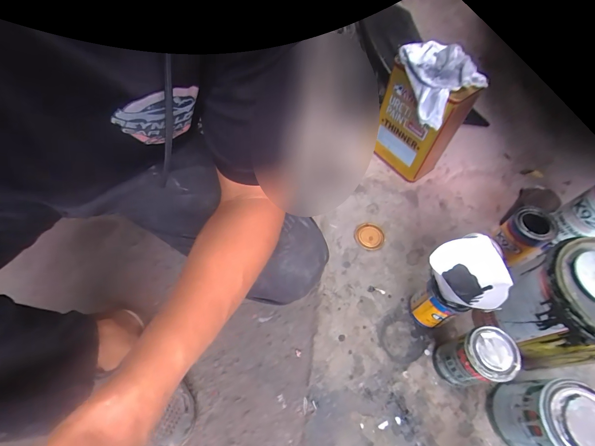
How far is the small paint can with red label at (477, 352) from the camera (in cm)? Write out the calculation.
Edge pixels: (432, 361), (520, 352)
True size: about 14.2 cm
Apparent size = sqrt((520 - 432)^2 + (361 - 352)^2) = 88 px
Focal length: about 300 px
Distance = focal length * true size / apparent size = 300 * 14.2 / 88 = 48.4 cm
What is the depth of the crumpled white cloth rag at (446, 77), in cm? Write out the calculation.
Edge pixels: (398, 49), (487, 86)
True size: about 18.8 cm
Apparent size = sqrt((487 - 398)^2 + (86 - 49)^2) = 96 px
Distance = focal length * true size / apparent size = 300 * 18.8 / 96 = 58.8 cm
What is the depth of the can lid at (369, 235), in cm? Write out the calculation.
Edge pixels: (354, 236), (384, 236)
True size: about 6.9 cm
Apparent size = 384 - 354 = 30 px
Distance = focal length * true size / apparent size = 300 * 6.9 / 30 = 69.0 cm
